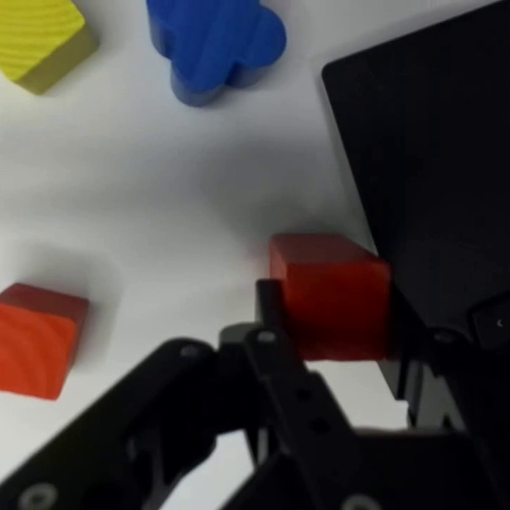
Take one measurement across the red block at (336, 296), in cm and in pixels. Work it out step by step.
Real span: about 3.1 cm
Endpoints: (282, 297), (391, 296)
Span in the image = sqrt((391 - 282)^2 + (297 - 296)^2) = 109 px
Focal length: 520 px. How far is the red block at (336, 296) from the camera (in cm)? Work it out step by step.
Depth = focal length * real span / span in the image = 520 * 3.1 / 109 = 14.8 cm
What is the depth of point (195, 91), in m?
0.16
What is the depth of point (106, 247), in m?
0.20
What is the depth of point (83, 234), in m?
0.20
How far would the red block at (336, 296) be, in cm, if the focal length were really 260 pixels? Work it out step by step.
Depth = focal length * real span / span in the image = 260 * 3.1 / 109 = 7.4 cm
